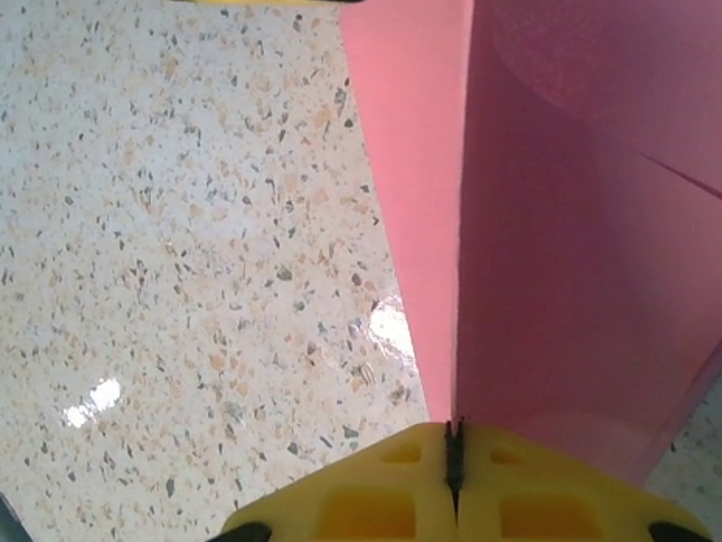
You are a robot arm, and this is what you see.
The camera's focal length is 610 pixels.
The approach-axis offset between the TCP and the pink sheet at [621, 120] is 3 cm.
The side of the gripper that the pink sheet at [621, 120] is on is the right.
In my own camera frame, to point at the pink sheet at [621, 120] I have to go up.
